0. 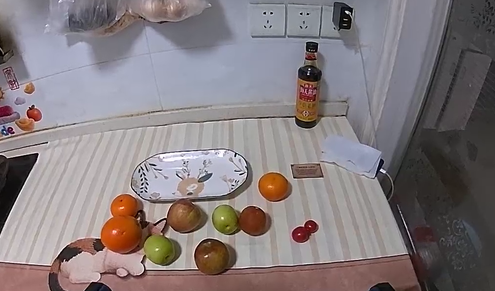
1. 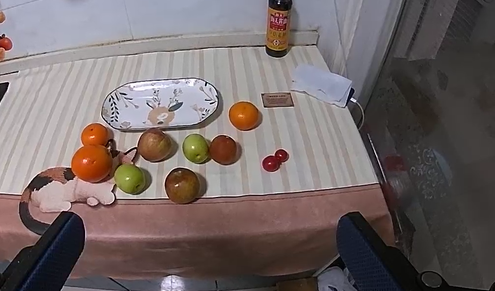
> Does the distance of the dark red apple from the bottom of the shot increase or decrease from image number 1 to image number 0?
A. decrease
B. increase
A
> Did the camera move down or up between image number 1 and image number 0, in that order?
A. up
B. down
A
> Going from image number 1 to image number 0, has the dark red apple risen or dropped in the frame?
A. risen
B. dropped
B
